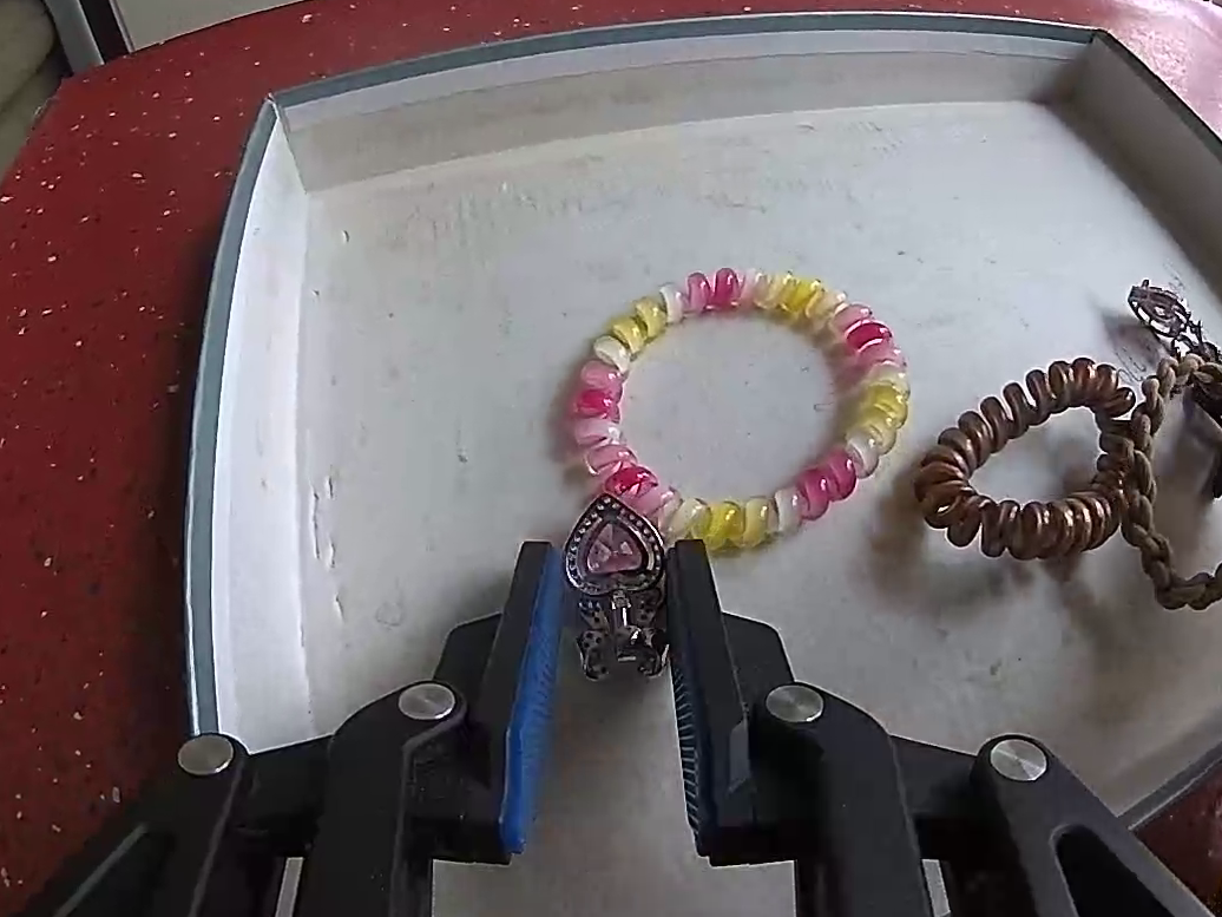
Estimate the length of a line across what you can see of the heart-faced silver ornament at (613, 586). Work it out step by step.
Physical span ≈ 3.1 cm
Edges: (613, 671), (615, 500)
Span in the image = √((615 - 613)² + (671 - 500)²) = 171 px
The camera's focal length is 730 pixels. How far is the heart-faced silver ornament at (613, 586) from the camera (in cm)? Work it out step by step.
Depth = focal length × physical span / span in the image = 730 × 3.1 / 171 = 13.2 cm
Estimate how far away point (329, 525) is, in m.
0.138
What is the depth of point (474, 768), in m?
0.070
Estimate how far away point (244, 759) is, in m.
0.064
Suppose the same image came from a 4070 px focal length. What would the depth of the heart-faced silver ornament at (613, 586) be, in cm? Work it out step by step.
Depth = focal length × physical span / span in the image = 4070 × 3.1 / 171 = 73.8 cm
